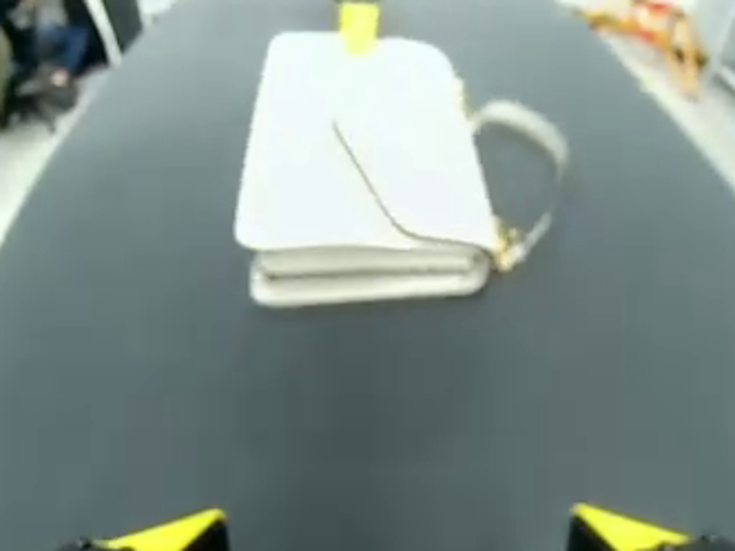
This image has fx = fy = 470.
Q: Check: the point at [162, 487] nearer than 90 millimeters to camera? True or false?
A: False.
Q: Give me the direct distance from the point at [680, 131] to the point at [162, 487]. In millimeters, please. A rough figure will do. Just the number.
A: 584
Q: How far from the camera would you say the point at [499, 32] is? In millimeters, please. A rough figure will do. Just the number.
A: 570
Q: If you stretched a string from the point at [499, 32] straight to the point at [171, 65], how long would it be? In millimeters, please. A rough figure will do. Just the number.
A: 422
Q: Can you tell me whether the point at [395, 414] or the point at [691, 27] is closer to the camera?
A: point at [395, 414]
